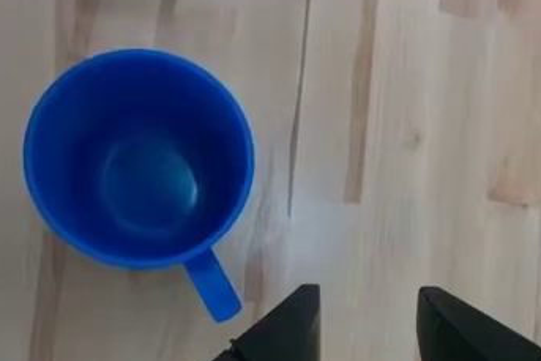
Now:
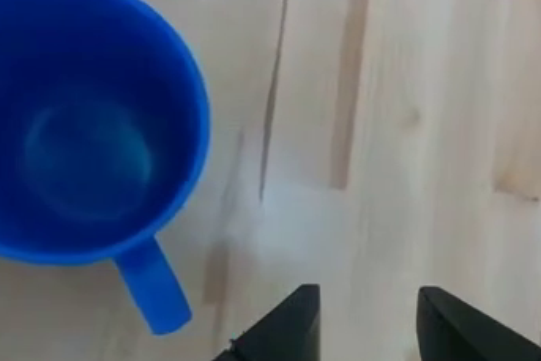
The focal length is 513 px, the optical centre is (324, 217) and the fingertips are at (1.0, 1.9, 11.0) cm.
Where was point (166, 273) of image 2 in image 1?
[221, 275]
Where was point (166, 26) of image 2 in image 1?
[215, 82]
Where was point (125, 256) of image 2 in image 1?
[190, 262]
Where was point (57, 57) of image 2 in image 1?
[128, 106]
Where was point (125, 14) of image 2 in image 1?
[188, 77]
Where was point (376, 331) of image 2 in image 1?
[387, 324]
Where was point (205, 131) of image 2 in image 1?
[251, 167]
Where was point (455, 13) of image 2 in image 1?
[448, 48]
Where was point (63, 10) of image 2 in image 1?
[140, 74]
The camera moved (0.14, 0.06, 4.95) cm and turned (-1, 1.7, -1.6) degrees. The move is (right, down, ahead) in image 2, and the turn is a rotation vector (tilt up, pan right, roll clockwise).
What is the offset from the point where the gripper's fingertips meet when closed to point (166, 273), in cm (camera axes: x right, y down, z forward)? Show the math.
Match in image 1: (221, 275)
Lens distortion: small
Without the rotation = (221, 275) rotated by (1, -1.7, 1.6) degrees = (204, 263)
Parallax in x = 204 − 166 = 38 px
Pixels from centre = 204 − 324 = -120 px
Depth = (focal length × move right − pixels from centre × move ahead) / parallax = (513 × 0.14 − (-120) × 4.95) / 38 = (71.82 − (-594)) / 38 = 665.82 / 38 = 17.5 cm
Right of the camera = (x − centre x) × depth / focal length = (166 − 324) × 17.5 / 513 = -5.4 cm
Down from the camera = (y − centre y) × depth / focal length = (273 − 217) × 17.5 / 513 = 1.9 cm
Offset = (right, down, depth) − fingertips = (-5.4, 1.9, 17.5) − (1.0, 1.9, 11.0) = (-6.4, 0.0, 6.5) cm
Would the fingertips close on that exact spot? no
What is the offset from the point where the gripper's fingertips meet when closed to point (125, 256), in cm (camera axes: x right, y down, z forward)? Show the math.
Match in image 1: (190, 262)
Lens distortion: small
Without the rotation = (190, 262) rotated by (1, -1.7, 1.6) degrees = (173, 249)
Parallax in x = 173 − 125 = 48 px
Pixels from centre = 173 − 324 = -151 px
Depth = (focal length × move right − pixels from centre × move ahead) / parallax = (513 × 0.14 − (-151) × 4.95) / 48 = (71.82 − (-747.45)) / 48 = 819.27 / 48 = 17.1 cm
Right of the camera = (x − centre x) × depth / focal length = (125 − 324) × 17.1 / 513 = -6.6 cm
Down from the camera = (y − centre y) × depth / focal length = (256 − 217) × 17.1 / 513 = 1.3 cm
Offset = (right, down, depth) − fingertips = (-6.6, 1.3, 17.1) − (1.0, 1.9, 11.0) = (-7.6, -0.6, 6.1) cm
Would the fingertips close on that exact spot? no
